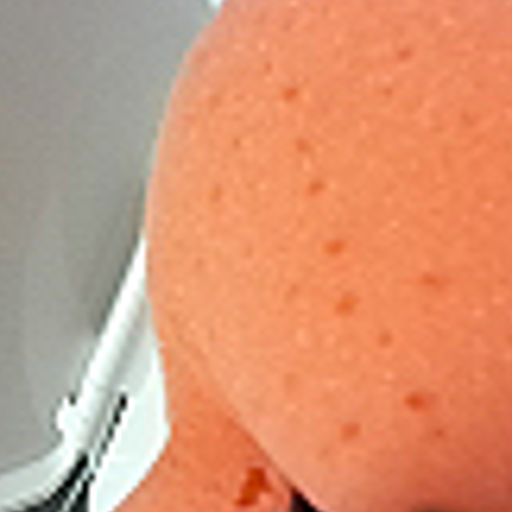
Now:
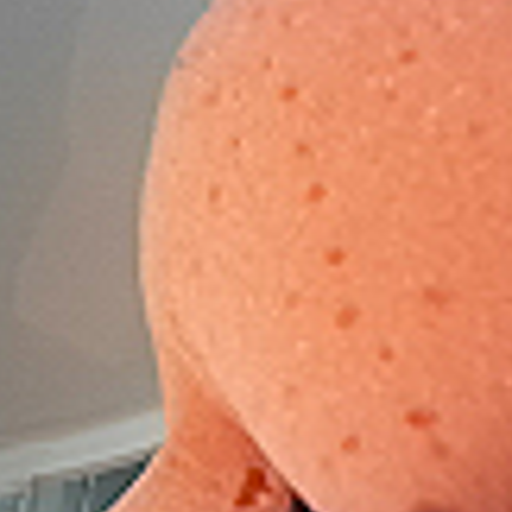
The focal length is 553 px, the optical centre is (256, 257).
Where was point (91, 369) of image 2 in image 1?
out of view
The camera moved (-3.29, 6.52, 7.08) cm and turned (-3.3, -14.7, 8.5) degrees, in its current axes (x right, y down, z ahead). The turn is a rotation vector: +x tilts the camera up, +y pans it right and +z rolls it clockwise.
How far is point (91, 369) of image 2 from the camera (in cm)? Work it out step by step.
Match in image 1: out of view, so can't triangulate
Estimated depth ≈ 23.5 cm
